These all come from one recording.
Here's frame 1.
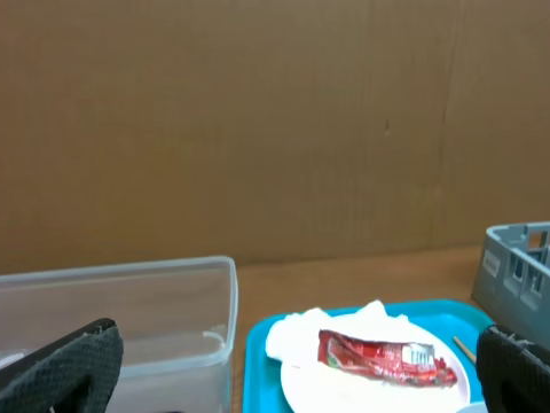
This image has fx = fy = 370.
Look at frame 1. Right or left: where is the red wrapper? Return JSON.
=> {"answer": "right"}
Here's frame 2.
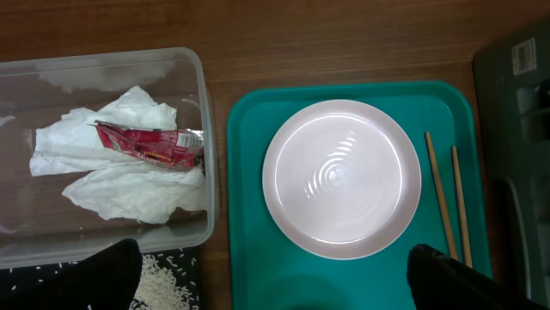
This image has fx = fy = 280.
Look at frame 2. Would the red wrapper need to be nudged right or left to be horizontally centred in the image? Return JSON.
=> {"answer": "right"}
